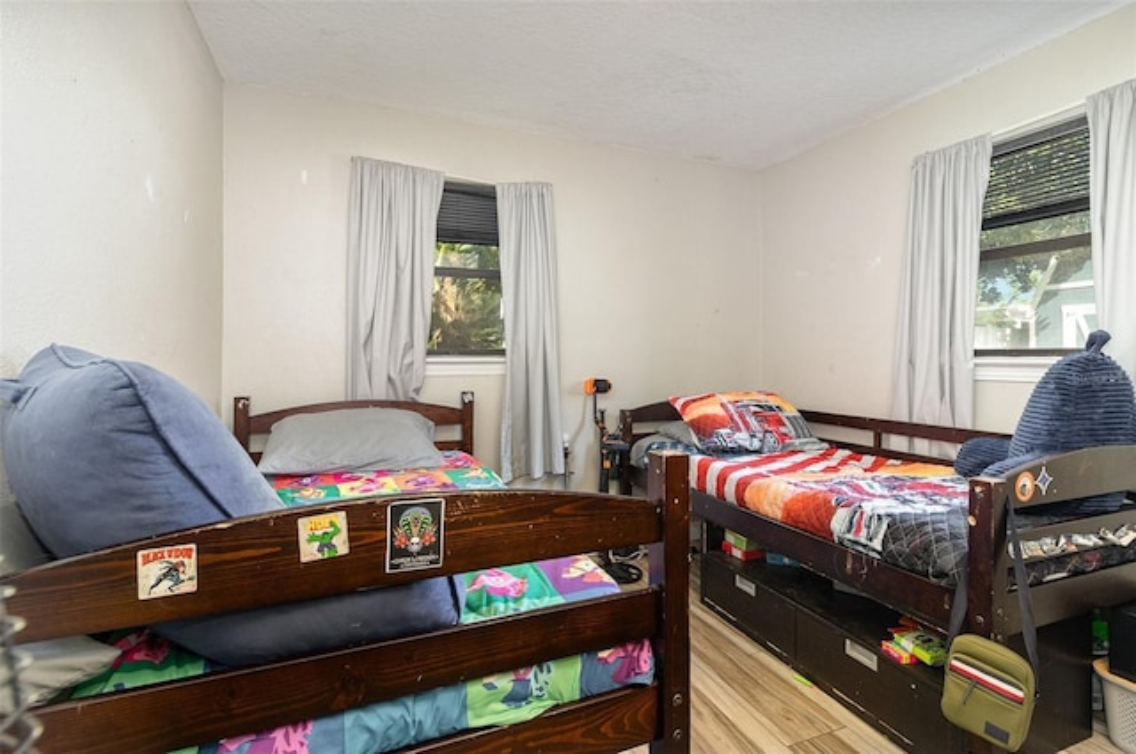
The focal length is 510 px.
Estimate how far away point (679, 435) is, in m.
3.059
